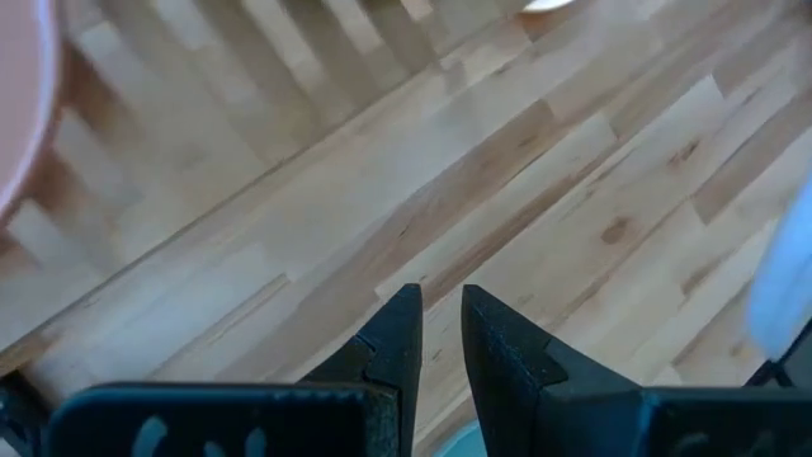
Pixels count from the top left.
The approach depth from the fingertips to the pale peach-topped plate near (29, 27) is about 46 millimeters.
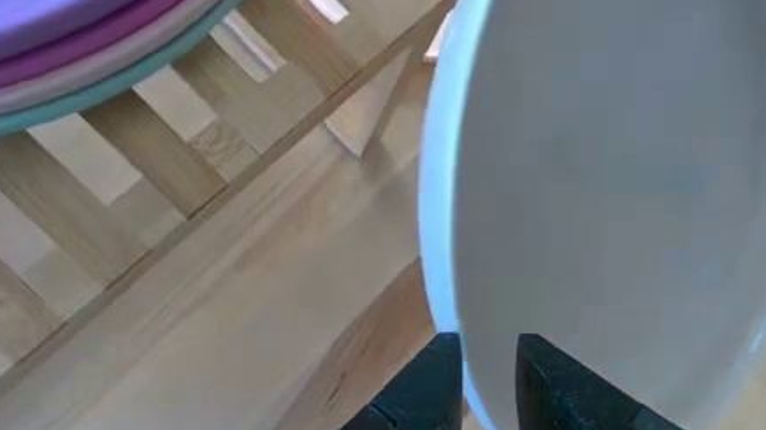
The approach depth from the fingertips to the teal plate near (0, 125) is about 32 millimeters.
